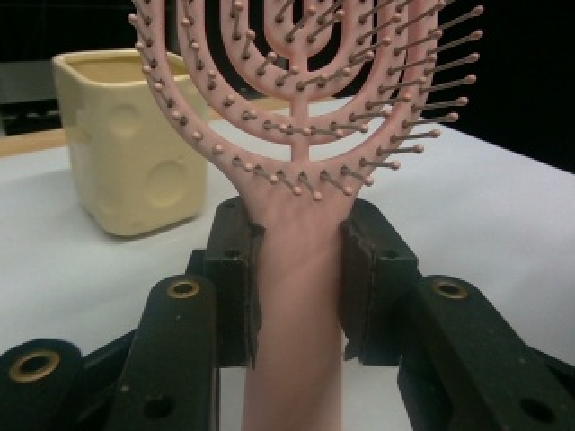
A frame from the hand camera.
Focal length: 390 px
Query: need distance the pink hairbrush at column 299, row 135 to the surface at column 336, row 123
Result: Best guess: 0.8 cm.
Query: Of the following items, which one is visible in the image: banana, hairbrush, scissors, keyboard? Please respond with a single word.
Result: Hairbrush
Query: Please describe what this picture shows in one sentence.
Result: The picture shows a dark two-jawed gripper holding a pink hairbrush upright by its handle, with a pale yellow container standing on a white surface behind it.
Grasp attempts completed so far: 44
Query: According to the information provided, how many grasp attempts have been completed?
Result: A total of 44 grasp attempts have been completed.
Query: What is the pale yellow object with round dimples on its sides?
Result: It appears to be a cup or a similar open-topped container.
